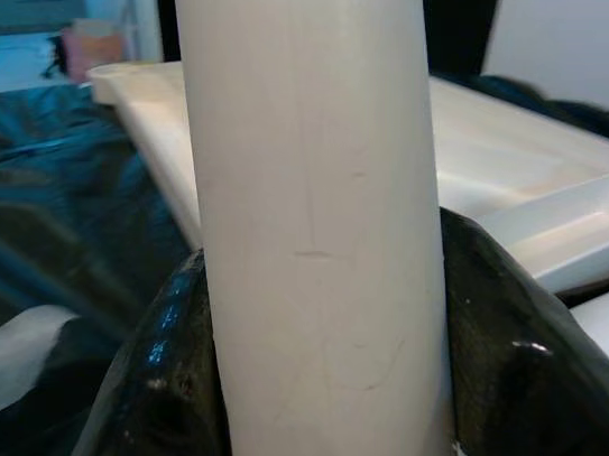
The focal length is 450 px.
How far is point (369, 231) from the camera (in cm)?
6.1
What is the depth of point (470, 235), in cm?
7.4
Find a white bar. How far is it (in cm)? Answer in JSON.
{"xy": [303, 22], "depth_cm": 6.0}
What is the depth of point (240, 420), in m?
0.065
